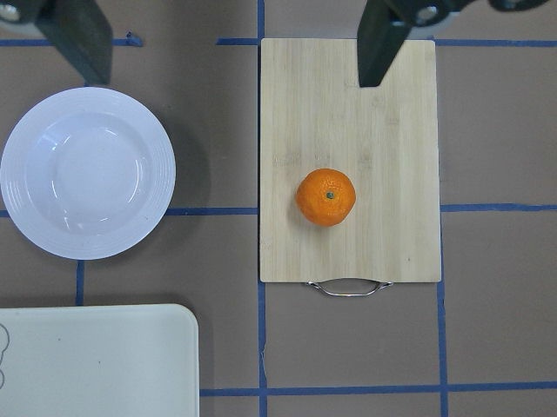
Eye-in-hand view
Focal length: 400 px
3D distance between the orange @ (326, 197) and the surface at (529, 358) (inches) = 14
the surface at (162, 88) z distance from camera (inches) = 22
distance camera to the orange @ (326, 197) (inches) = 19
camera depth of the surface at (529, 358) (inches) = 21
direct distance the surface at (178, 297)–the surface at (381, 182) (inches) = 12
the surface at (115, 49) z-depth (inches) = 22
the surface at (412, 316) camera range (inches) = 21
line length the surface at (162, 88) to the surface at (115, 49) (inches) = 3
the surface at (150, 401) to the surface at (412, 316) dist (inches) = 14
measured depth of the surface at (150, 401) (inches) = 21
